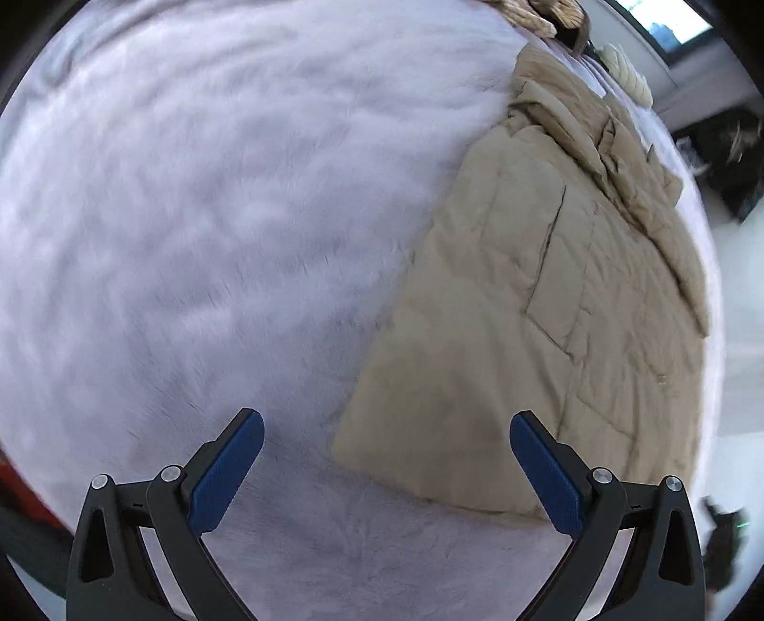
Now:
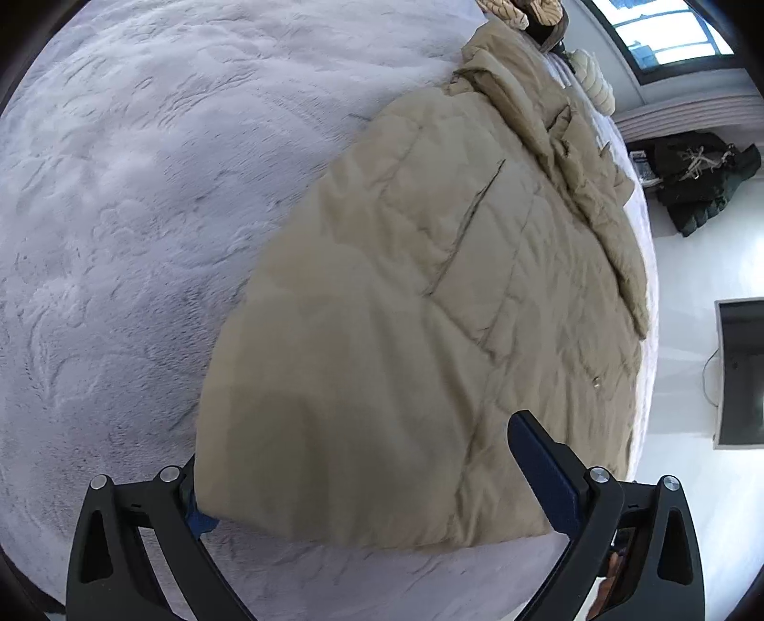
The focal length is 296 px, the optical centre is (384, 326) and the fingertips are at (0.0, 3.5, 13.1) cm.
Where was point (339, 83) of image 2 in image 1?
[423, 135]
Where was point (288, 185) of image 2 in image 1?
[405, 230]
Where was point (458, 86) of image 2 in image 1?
[516, 121]
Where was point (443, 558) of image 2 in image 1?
[533, 536]
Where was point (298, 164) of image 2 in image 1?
[410, 212]
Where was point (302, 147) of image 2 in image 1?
[410, 199]
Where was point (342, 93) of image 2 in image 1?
[428, 145]
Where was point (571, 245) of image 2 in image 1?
[629, 256]
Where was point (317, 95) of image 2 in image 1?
[409, 150]
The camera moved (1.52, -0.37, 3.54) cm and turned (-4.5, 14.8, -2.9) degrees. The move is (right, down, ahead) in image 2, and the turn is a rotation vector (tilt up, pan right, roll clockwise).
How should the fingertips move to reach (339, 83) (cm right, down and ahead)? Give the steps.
In image 1: (423, 135)
Lens distortion: too large to triangulate
Estimated depth: about 12.2 cm
Right of the camera: about -2.5 cm
Down from the camera: about -13.6 cm
Offset = (right, down, depth) - fingertips = (-2.5, -13.6, 12.2) - (0.0, 3.5, 13.1) = (-2.5, -17.1, -0.9) cm
If I closed now, would that point be between the fingertips? no
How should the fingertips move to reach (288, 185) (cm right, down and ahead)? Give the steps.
In image 1: (405, 230)
Lens distortion: too large to triangulate
Estimated depth: about 11.1 cm
Right of the camera: about -4.1 cm
Down from the camera: about -6.0 cm
Offset = (right, down, depth) - fingertips = (-4.1, -6.0, 11.1) - (0.0, 3.5, 13.1) = (-4.1, -9.5, -2.0) cm
If I closed now, would that point be between the fingertips? no
